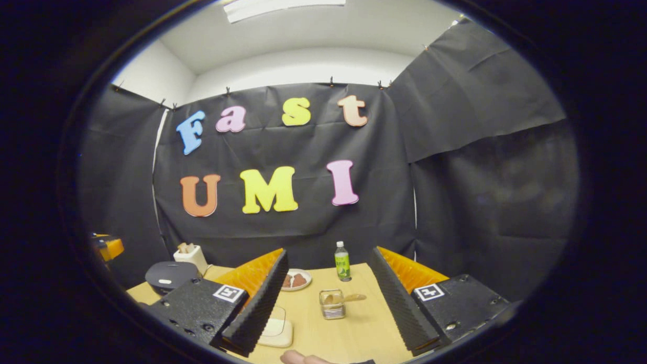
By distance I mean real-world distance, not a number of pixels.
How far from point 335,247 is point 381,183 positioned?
55.5cm

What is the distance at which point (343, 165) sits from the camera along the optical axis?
1035 mm

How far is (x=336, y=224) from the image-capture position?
100.9 centimetres

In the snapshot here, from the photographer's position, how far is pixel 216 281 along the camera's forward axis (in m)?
0.072

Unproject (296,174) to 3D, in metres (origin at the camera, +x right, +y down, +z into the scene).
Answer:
(-0.168, -0.052, 1.032)

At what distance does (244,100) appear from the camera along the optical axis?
0.991 metres

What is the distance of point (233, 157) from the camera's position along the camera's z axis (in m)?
0.975

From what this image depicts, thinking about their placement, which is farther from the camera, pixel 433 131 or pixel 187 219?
pixel 187 219

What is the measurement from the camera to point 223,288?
0.061 m

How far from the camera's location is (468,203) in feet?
1.892

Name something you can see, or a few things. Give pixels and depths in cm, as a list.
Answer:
- chopstick holder (332, 304): 38.3 cm

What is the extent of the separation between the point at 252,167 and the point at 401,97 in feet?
3.707

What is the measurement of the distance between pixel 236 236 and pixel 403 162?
1206 millimetres

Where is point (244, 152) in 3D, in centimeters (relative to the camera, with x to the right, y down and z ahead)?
(-50.9, -22.0, 98.8)

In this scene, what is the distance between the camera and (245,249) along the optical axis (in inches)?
35.59

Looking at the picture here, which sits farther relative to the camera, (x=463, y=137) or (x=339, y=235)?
(x=339, y=235)

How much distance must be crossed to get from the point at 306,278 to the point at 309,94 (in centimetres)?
129.6

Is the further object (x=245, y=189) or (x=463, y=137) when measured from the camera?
(x=245, y=189)
